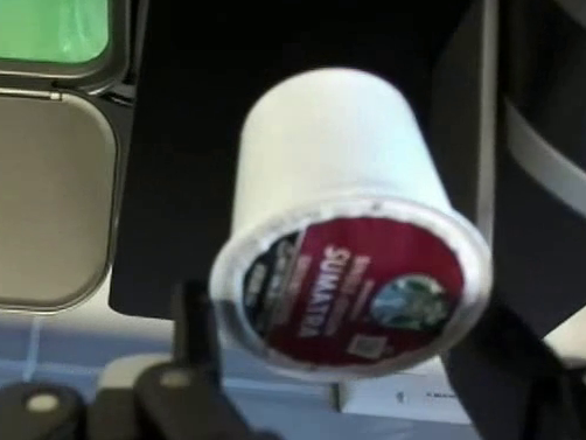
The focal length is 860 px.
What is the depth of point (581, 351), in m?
0.572
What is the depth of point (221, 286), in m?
0.151
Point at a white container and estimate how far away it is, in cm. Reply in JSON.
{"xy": [354, 262], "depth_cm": 14.6}
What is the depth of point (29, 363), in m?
0.510
